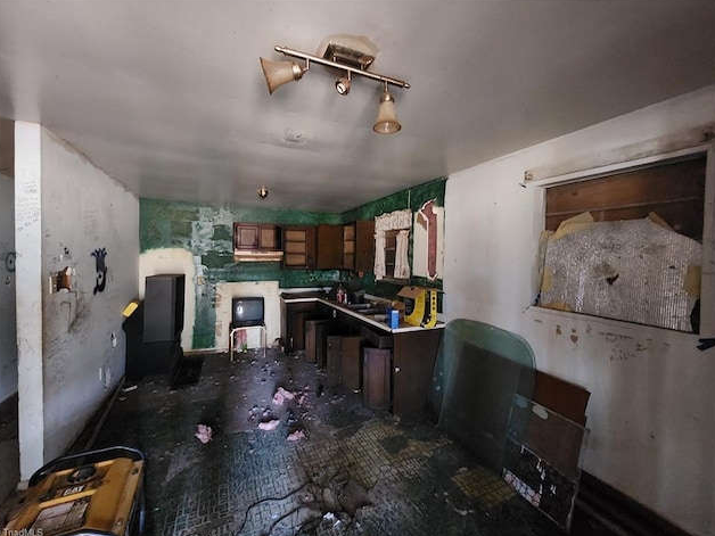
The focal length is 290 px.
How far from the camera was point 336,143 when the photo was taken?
6.87ft

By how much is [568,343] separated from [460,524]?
1.29 metres

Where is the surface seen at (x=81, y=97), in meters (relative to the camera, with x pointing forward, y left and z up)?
(1.48, 1.42, 0.88)

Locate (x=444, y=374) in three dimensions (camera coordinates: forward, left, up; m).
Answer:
(2.79, -0.84, -1.03)

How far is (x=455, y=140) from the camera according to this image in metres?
2.01

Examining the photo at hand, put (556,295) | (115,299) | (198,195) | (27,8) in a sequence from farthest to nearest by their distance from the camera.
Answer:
(198,195), (115,299), (556,295), (27,8)

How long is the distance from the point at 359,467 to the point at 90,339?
259 cm

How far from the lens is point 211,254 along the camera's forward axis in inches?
182

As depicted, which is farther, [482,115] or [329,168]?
[329,168]

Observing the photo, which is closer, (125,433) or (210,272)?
(125,433)

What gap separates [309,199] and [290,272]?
1545mm

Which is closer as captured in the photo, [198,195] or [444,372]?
[444,372]

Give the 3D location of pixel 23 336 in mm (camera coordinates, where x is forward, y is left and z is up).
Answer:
(1824, 2111, -430)

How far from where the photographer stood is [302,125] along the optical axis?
1802mm

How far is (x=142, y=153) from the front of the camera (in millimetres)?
2317

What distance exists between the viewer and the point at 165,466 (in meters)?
2.08

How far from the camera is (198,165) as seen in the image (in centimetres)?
263

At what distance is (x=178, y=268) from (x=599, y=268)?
5.00 metres

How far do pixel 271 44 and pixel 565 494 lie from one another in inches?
106

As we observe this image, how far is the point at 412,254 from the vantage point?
345 centimetres

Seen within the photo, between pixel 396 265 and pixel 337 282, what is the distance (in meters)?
1.96

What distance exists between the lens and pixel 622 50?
1.11m

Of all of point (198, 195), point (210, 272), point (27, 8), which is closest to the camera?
point (27, 8)
